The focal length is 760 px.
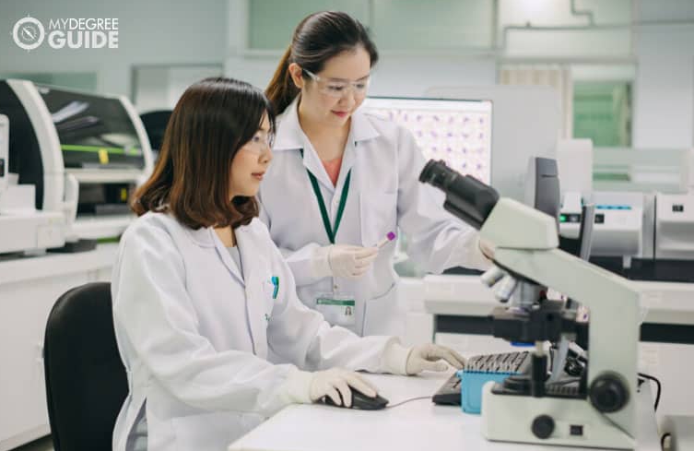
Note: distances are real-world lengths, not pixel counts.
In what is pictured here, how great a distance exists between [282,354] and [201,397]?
1.12ft

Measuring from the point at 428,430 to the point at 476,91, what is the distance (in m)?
2.06

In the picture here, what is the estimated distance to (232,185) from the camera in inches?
54.4

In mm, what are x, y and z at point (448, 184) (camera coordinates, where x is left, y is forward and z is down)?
(-146, 1099, -58)

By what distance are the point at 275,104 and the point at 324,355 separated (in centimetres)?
70

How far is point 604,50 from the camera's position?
5.74 meters

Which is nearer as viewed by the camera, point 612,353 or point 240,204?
point 612,353

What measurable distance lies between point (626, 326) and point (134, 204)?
0.84m

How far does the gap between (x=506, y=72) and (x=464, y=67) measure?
0.35 meters

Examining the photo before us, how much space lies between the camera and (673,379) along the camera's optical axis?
8.77ft

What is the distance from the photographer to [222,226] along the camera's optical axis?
55.5 inches

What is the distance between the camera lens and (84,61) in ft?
21.7

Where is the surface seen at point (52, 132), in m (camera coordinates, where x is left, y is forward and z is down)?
(1.18, 3.08, -0.37)

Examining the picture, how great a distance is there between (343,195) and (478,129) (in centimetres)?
110

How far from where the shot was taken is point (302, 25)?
173cm

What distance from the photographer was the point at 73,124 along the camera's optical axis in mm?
3321

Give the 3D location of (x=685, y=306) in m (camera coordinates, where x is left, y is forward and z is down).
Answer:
(-1.15, 2.60, 0.28)

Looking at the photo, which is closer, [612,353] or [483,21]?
[612,353]

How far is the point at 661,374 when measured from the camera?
2.68 meters

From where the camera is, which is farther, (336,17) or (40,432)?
(40,432)

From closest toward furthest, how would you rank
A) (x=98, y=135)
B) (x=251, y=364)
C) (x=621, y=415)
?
1. (x=621, y=415)
2. (x=251, y=364)
3. (x=98, y=135)

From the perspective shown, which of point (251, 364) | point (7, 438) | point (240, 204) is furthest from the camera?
point (7, 438)

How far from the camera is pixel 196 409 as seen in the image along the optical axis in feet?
4.21
